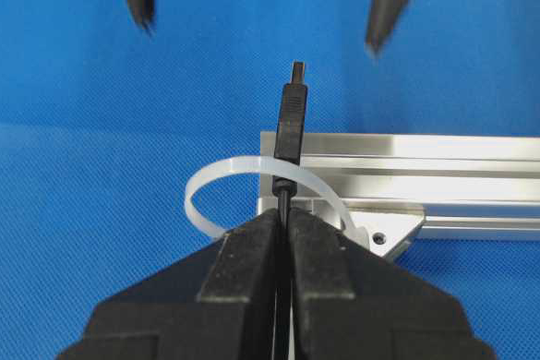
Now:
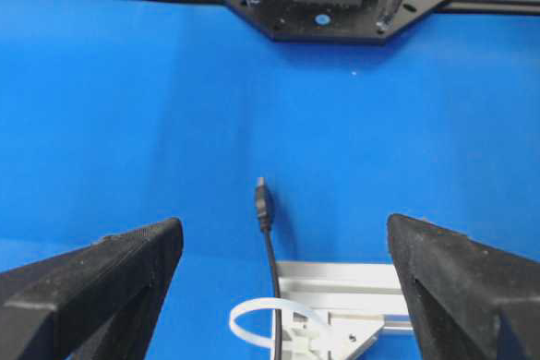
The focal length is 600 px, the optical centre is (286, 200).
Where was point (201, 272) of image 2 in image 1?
[155, 158]
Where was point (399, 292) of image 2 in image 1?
[445, 173]
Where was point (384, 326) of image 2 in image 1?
[423, 224]
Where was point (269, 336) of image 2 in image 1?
hidden
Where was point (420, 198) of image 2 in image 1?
[463, 59]
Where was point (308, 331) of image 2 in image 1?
hidden
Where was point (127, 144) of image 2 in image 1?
out of view
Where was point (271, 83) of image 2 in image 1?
out of view
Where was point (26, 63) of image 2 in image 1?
out of view
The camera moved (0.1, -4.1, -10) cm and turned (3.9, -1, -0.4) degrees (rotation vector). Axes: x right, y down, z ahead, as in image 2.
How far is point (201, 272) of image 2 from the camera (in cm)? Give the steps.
In image 1: (155, 158)
Lens distortion: small
With the camera's turn undone = (155, 158) rotated by (-3.9, 1, 0.4) degrees = (166, 198)
Parallax in y = 198 − 272 = -74 px
Pixels from centre = 198 − 200 = -2 px
Depth = (focal length × move down − pixels from centre × move ahead) / parallax = (600 × (-4.1) − (-2) × (-10)) / (-74) = (-2460 − 20) / (-74) = -2480 / (-74) = 33.5 cm
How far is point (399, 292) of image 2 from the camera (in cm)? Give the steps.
In image 1: (445, 173)
Lens distortion: small
With the camera's turn undone = (445, 173) rotated by (-3.9, 1, 0.4) degrees = (456, 215)
Parallax in y = 215 − 292 = -77 px
Pixels from centre = 215 − 200 = 15 px
Depth = (focal length × move down − pixels from centre × move ahead) / parallax = (600 × (-4.1) − 15 × (-10)) / (-77) = (-2460 − (-150)) / (-77) = -2310 / (-77) = 30.0 cm
